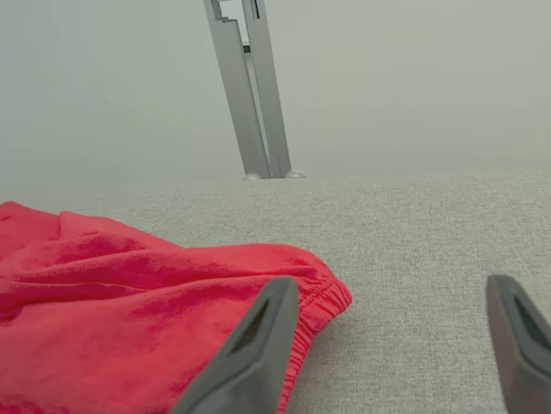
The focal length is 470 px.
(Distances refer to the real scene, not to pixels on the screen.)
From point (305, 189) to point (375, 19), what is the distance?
342 millimetres

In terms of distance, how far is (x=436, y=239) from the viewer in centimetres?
32.2

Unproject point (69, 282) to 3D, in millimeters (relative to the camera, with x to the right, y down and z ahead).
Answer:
(-98, 37, 249)

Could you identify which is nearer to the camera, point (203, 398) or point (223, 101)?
point (203, 398)

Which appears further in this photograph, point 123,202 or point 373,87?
point 373,87

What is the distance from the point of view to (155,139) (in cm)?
81.3

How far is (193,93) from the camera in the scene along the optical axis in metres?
0.764

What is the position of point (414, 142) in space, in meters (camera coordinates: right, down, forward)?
(0.215, -0.101, 0.723)

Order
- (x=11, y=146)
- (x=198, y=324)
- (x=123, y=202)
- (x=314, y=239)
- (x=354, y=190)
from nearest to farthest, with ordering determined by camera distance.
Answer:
(x=198, y=324)
(x=314, y=239)
(x=354, y=190)
(x=123, y=202)
(x=11, y=146)

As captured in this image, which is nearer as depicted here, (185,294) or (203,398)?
(203,398)

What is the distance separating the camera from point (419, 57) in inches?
26.18

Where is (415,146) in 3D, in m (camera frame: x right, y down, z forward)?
(0.217, -0.095, 0.726)

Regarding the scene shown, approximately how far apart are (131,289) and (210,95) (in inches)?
21.70

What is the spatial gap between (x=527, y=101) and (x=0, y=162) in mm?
856

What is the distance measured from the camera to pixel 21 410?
0.741 ft

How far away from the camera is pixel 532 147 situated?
0.686m

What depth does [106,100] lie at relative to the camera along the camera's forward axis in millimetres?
800

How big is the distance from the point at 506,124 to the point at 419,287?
0.509 metres

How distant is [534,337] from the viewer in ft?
0.261

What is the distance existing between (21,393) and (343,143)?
59.8 cm

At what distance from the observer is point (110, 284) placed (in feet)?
0.821

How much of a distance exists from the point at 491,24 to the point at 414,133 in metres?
0.183

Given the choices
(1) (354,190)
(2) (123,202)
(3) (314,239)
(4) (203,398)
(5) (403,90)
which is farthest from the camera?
(5) (403,90)
